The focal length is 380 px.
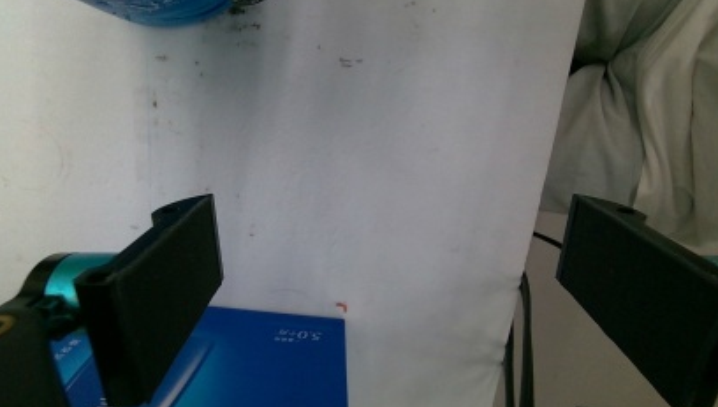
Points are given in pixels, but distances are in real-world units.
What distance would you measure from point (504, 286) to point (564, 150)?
0.185 m

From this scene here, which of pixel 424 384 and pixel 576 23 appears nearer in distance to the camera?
pixel 576 23

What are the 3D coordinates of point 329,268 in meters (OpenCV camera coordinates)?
(-0.023, 0.052, 0.303)

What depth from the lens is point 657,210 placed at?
1.353 feet

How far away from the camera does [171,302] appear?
7.6 cm

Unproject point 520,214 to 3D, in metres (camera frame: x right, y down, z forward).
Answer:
(0.127, 0.008, 0.302)

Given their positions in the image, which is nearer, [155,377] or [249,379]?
[155,377]

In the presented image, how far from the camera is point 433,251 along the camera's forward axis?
1.002ft

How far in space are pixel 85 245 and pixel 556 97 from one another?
14.63 inches

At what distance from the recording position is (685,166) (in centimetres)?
38.7

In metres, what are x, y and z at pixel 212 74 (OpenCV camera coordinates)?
(-0.102, -0.089, 0.264)

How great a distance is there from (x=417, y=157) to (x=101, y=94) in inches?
9.01

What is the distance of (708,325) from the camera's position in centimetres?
6.3

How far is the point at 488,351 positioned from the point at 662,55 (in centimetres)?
32.3

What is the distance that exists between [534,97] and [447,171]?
0.083 meters

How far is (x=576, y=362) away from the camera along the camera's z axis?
110.3cm

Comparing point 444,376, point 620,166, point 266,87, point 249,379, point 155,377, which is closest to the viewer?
point 155,377

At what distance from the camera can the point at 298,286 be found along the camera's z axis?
0.305 metres

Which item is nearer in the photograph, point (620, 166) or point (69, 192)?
point (69, 192)

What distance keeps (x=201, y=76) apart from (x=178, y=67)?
1.6cm

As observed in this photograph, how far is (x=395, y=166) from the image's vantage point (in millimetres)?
288

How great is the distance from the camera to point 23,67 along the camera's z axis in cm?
25.5

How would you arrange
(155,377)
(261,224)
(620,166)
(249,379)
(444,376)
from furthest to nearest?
1. (620,166)
2. (444,376)
3. (261,224)
4. (249,379)
5. (155,377)
